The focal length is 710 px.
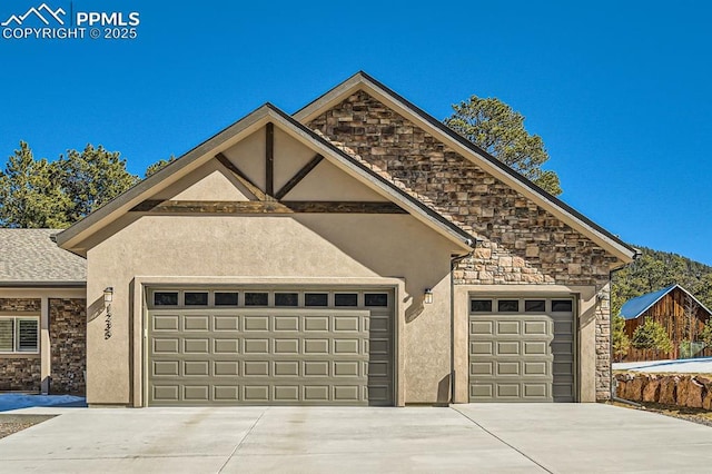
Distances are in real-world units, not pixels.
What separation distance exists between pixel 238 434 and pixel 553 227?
8203mm

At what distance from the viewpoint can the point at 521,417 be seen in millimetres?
12523

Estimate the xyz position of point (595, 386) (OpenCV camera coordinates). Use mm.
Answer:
(5120, 3196, 15148)

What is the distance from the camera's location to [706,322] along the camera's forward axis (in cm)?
4572

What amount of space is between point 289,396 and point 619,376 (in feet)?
30.7

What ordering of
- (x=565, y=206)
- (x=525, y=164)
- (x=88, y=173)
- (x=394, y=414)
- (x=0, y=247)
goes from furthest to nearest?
(x=88, y=173) → (x=525, y=164) → (x=0, y=247) → (x=565, y=206) → (x=394, y=414)

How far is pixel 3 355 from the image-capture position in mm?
16391

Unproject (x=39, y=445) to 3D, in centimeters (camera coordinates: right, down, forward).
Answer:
(-441, 290, 988)

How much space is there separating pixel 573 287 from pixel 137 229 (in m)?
9.03

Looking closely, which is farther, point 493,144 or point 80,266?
point 493,144

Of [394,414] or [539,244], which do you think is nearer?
[394,414]

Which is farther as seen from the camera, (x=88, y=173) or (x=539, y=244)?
(x=88, y=173)

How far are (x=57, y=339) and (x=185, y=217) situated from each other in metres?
5.10

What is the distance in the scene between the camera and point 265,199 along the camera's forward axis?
13.8 meters

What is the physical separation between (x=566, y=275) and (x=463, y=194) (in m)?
2.80

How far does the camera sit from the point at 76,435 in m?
10.6

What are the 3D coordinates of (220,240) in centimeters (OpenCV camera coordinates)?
(-264, 8, 1384)

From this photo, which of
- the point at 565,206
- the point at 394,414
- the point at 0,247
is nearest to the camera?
the point at 394,414

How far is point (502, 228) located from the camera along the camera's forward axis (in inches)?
602

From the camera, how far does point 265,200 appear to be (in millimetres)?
13836

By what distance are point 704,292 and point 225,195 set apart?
168 feet

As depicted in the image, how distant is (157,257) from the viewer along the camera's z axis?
45.2 ft

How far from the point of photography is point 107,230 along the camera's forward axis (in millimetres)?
13711
